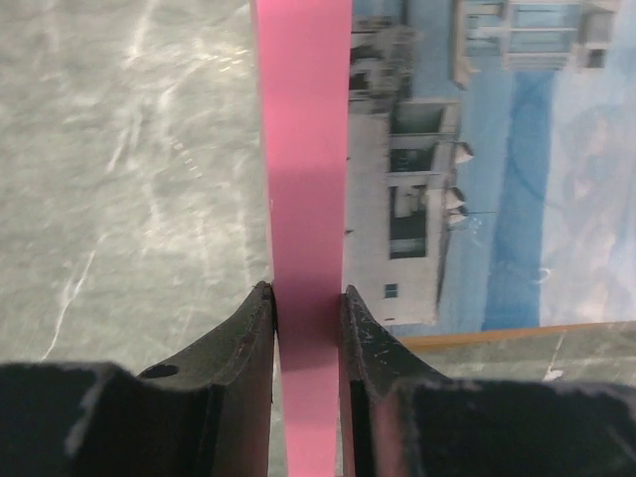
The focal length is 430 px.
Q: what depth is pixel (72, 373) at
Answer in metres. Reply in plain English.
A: From the lens, pixel (72, 373) is about 0.036m away.
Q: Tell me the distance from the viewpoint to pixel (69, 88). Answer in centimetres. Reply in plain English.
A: In camera coordinates, pixel (69, 88) has a depth of 21.3cm.
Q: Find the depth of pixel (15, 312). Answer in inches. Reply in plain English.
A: The distance between the lens and pixel (15, 312) is 10.1in.
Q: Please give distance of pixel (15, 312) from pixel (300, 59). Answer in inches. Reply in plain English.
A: distance from pixel (15, 312) to pixel (300, 59) is roughly 10.0in
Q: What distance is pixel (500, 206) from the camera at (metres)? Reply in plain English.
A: Seen from the camera, pixel (500, 206) lies at a depth of 0.244m.
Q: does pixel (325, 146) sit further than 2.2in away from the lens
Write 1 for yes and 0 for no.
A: 1
